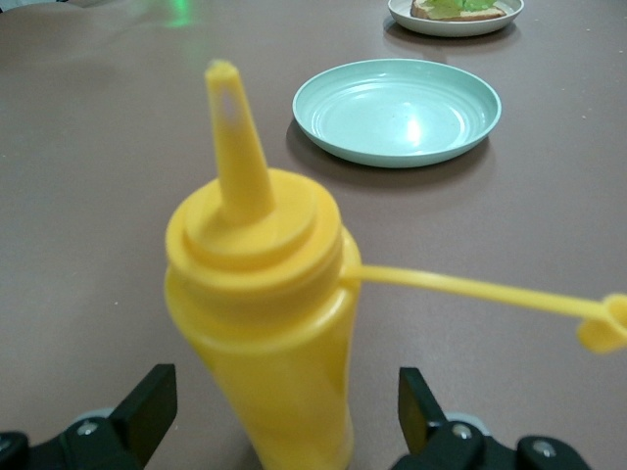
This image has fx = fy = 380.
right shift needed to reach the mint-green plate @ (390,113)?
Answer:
Yes.
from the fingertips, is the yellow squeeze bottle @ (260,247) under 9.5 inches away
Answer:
Yes.
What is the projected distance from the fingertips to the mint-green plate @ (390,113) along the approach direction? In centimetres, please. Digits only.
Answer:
24.6
